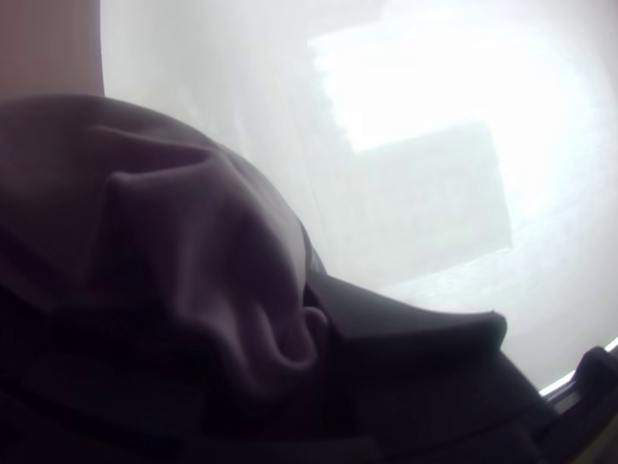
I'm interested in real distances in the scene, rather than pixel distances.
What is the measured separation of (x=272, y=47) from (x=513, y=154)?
386mm

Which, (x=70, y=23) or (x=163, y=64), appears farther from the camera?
(x=163, y=64)

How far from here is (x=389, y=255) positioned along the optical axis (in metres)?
0.397

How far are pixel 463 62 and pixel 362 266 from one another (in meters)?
0.331

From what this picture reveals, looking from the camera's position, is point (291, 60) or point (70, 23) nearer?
point (70, 23)

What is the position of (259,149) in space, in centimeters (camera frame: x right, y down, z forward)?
(-6.6, -11.1, 38.6)

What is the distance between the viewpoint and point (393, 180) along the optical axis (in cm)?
37.7

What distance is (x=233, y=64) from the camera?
36.3 centimetres

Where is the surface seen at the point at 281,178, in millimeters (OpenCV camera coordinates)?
(-36, -72, 391)

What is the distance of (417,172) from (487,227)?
138mm

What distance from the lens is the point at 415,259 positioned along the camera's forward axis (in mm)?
394

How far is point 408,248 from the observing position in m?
0.393

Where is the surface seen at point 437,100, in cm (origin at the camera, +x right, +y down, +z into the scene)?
(18.1, -17.3, 34.8)

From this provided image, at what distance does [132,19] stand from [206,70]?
18.0 cm

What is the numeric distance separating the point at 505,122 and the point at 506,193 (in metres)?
0.104

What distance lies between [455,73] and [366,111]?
0.487 feet

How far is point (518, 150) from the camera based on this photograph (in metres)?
0.345

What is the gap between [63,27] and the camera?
18.7cm

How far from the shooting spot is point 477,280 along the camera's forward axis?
0.389 metres

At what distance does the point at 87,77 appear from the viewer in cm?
23.9
